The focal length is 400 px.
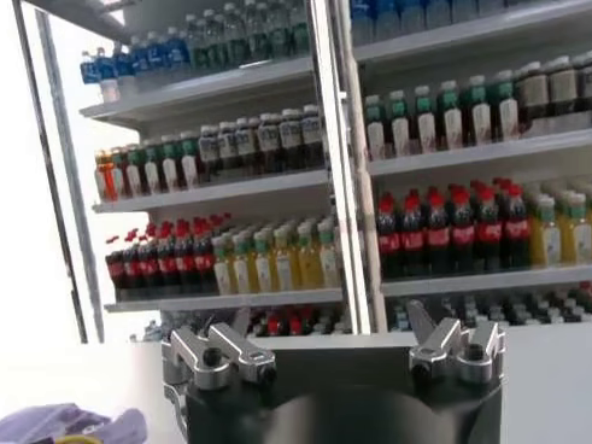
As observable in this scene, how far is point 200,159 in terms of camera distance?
1372 mm

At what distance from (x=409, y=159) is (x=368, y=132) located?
0.473 feet

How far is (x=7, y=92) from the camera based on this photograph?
7.521ft

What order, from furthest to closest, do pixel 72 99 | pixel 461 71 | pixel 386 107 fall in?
pixel 72 99, pixel 461 71, pixel 386 107

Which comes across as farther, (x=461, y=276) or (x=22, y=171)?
(x=22, y=171)

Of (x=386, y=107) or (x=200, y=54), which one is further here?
(x=200, y=54)

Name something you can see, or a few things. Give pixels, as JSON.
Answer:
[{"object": "shirt", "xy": [52, 424]}]

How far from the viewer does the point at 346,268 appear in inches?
42.69

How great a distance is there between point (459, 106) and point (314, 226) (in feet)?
1.832

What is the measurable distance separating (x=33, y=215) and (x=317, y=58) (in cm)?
208.1

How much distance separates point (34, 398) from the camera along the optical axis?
2.080 feet

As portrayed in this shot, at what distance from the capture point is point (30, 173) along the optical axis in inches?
91.68

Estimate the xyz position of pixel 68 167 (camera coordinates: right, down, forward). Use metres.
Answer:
(-1.228, -0.296, 2.232)

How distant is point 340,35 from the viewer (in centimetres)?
108.5

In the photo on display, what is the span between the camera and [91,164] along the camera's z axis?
7.246ft

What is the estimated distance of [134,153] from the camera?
143.3 cm

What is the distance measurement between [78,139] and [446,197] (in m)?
1.912

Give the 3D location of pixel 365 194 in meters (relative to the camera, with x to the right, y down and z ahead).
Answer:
(0.204, -0.078, 1.149)
